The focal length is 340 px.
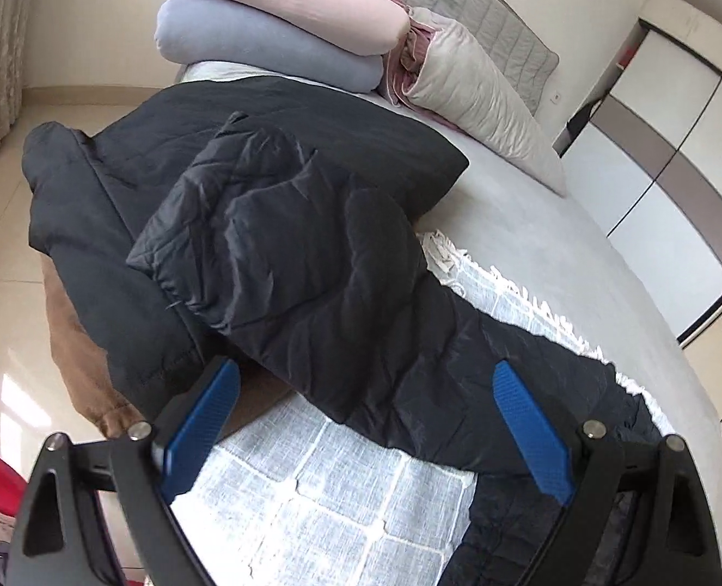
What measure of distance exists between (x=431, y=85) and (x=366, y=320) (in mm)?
900

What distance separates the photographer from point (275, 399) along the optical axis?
223 mm

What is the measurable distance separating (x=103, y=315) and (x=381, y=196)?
19.5 cm

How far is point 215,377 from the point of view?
95 millimetres

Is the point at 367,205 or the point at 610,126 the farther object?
the point at 610,126

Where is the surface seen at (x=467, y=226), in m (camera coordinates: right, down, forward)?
(0.187, -0.115, 0.562)

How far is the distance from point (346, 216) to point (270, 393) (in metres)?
0.132

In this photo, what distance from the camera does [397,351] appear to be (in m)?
0.246

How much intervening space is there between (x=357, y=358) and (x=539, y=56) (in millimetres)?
1987

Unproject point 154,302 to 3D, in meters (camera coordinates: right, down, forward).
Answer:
(-0.107, 0.006, 0.151)

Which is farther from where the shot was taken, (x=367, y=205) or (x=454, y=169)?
(x=454, y=169)

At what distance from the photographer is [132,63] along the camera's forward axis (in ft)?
2.844

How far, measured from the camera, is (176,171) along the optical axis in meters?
0.202

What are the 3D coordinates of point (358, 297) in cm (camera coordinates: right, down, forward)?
(-0.2, 0.3, 20.4)

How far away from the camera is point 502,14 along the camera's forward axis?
1088 mm

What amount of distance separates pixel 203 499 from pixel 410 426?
15.5 centimetres

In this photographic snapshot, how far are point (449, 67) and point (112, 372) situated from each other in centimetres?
104.4

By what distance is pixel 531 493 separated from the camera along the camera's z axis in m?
0.227

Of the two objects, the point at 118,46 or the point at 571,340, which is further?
the point at 118,46

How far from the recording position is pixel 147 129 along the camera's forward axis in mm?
226

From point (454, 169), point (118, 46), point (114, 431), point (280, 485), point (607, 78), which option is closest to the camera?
point (114, 431)

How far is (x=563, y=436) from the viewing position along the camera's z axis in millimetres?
67

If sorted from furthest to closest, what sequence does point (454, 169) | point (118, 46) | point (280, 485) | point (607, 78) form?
1. point (607, 78)
2. point (118, 46)
3. point (454, 169)
4. point (280, 485)
